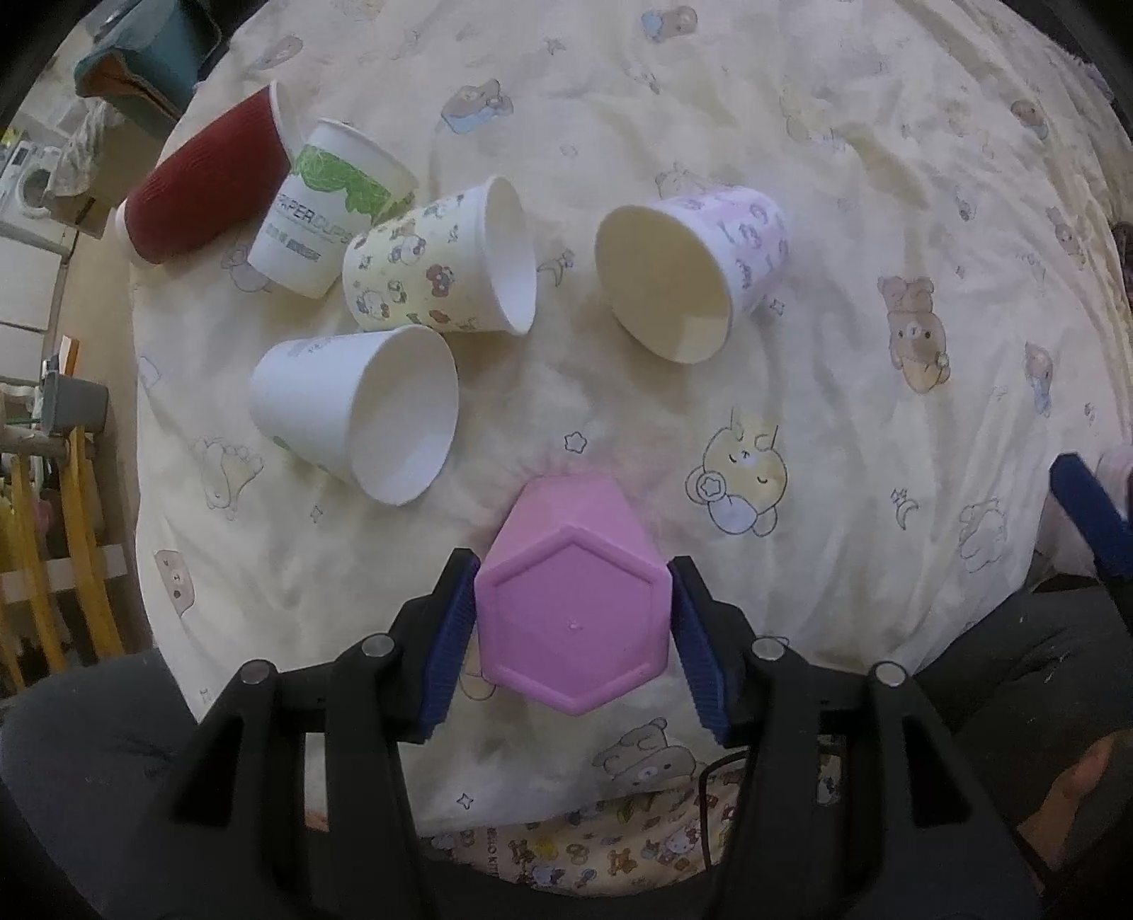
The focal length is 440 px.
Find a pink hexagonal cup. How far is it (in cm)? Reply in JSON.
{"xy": [573, 616], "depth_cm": 9.7}
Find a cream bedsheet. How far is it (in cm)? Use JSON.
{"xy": [815, 141], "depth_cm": 19.0}
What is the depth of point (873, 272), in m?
0.188
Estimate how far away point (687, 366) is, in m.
0.187
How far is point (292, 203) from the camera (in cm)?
15.0
